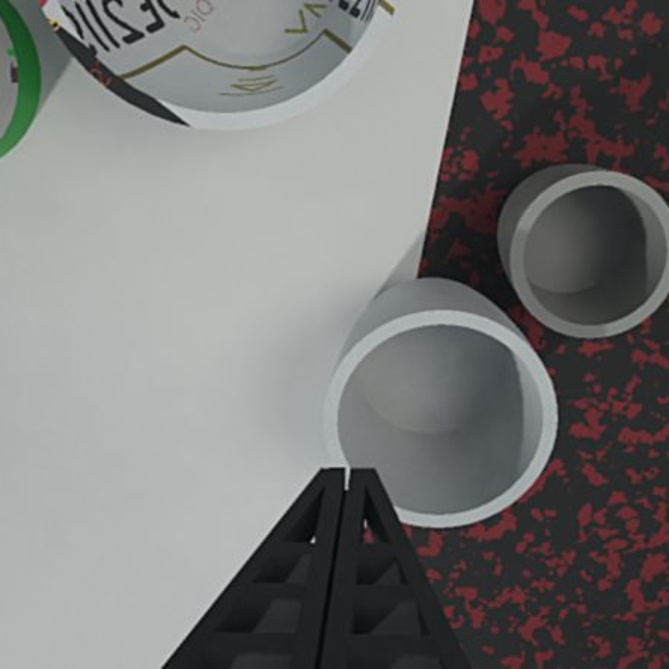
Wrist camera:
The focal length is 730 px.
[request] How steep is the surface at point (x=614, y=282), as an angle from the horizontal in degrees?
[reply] 85
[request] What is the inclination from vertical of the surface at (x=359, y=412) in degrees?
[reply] 6
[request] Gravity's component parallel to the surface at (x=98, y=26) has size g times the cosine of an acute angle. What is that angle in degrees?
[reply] 18
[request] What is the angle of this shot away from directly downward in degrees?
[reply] 19
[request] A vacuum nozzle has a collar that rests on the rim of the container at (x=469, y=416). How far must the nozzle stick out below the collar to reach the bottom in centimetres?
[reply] 4.4
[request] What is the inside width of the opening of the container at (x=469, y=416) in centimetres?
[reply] 5.7
